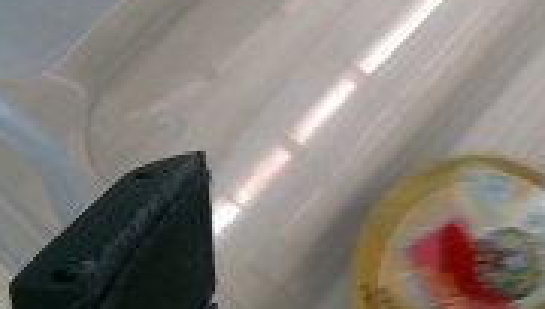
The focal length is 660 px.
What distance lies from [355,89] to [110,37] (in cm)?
8.9

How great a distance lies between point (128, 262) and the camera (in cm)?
7.6

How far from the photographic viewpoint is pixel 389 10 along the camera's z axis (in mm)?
229

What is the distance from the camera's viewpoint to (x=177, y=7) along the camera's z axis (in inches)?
9.62

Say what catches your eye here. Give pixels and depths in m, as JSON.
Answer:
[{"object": "red label", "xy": [482, 298], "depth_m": 0.171}]

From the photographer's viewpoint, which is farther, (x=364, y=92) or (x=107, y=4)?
(x=107, y=4)

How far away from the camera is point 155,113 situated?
235 mm

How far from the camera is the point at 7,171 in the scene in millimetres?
239

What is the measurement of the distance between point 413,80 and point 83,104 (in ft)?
0.37

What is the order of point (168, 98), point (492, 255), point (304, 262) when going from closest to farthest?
point (492, 255) → point (304, 262) → point (168, 98)

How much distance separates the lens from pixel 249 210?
0.22 metres

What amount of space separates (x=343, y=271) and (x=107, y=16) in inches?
4.89

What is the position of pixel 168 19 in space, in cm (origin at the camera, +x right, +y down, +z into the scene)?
(-3.6, -4.8, 24.4)

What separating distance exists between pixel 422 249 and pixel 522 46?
0.284 feet

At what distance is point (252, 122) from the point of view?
22.8 cm

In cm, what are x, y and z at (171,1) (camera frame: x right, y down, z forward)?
(-3.5, -5.5, 24.5)

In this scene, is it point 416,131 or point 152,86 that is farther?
point 152,86

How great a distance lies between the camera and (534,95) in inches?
8.33
